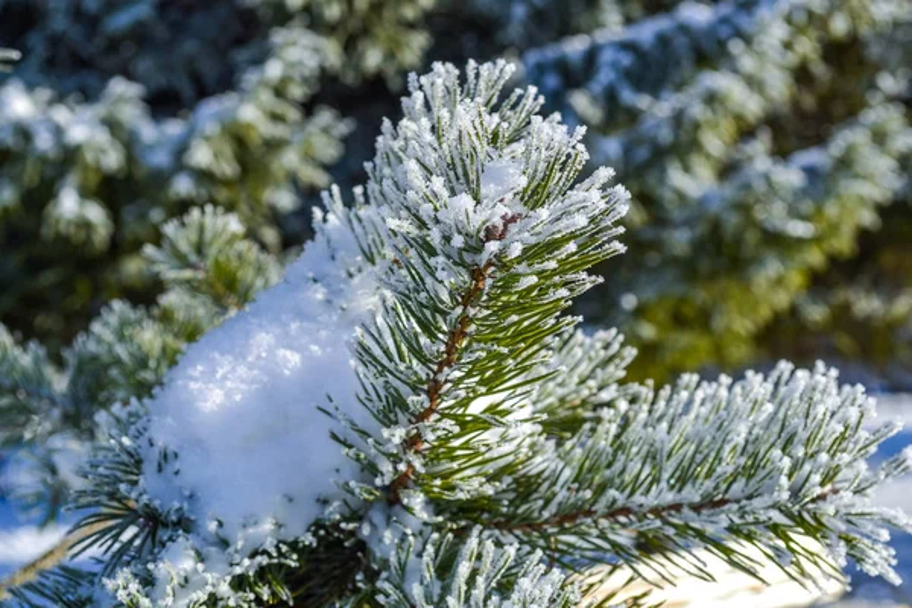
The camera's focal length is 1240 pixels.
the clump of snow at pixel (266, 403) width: 4.1 inches.
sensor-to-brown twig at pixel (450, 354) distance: 21.9 inches.
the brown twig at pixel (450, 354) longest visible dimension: 5.4 inches.
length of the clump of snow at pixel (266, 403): 6.7 inches.
